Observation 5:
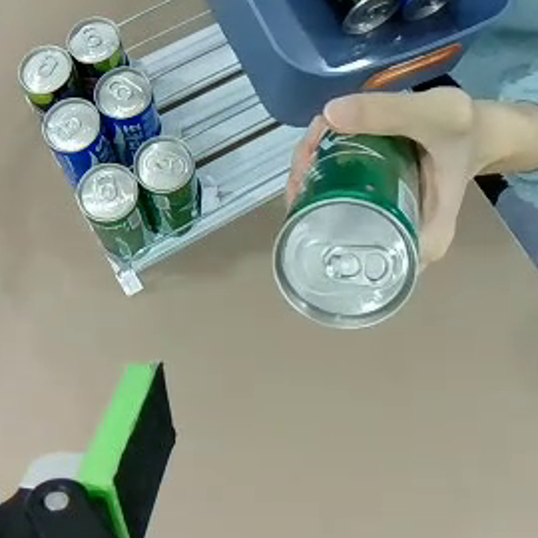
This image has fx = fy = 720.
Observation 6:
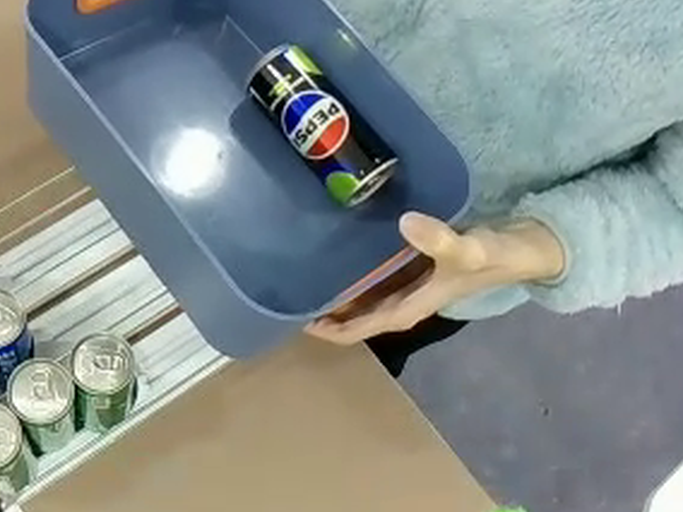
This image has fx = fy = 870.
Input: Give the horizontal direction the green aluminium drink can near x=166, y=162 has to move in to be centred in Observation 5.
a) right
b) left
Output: a
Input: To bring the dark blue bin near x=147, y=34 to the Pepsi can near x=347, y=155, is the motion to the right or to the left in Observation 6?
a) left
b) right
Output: b
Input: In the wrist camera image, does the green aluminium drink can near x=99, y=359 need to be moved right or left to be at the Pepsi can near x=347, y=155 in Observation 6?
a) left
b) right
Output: b
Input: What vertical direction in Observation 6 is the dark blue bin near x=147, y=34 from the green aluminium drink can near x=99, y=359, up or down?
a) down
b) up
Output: b
